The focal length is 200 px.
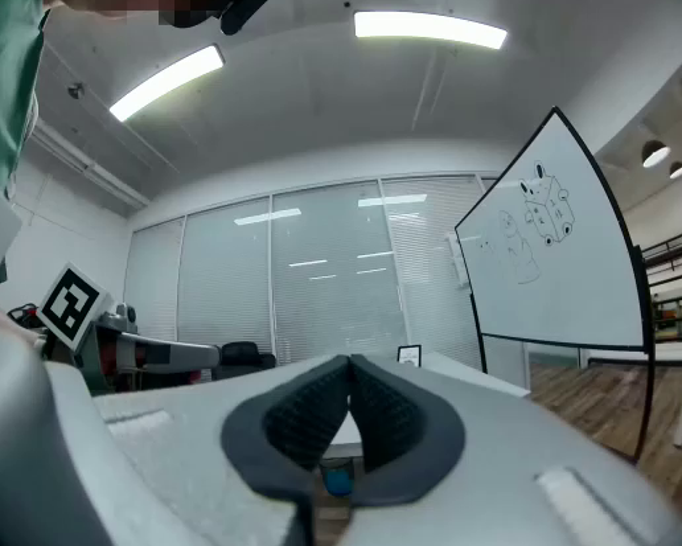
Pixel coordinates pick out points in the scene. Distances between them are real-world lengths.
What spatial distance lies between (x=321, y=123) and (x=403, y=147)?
1.10 meters

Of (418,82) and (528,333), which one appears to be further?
(418,82)

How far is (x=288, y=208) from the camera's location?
193.1 cm

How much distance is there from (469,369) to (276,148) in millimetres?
2831

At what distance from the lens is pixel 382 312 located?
1642 millimetres

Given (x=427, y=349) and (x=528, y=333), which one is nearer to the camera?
(x=528, y=333)

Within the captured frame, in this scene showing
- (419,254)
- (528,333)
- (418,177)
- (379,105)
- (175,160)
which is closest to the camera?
(528,333)

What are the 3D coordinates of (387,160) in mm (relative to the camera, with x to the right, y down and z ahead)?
(518, -1245, 1971)

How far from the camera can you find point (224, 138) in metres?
2.27

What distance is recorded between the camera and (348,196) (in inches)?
74.90

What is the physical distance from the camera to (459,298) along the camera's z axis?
1610 mm

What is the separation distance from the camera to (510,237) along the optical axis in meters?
0.90

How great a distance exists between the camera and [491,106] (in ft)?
6.15

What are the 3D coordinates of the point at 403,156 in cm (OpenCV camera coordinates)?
(70.9, -131.2, 196.9)

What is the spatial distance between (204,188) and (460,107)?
144.48 inches

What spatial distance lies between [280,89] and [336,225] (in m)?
1.95

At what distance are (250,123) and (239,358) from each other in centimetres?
290.8

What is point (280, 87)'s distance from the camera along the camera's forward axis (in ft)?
5.99

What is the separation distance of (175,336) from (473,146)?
4151 mm

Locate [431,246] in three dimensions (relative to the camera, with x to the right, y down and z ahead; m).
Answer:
(0.838, -0.237, 1.727)

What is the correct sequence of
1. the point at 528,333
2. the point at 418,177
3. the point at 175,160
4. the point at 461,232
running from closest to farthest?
the point at 528,333 < the point at 461,232 < the point at 418,177 < the point at 175,160

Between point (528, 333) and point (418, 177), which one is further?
point (418, 177)

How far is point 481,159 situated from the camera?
1892mm
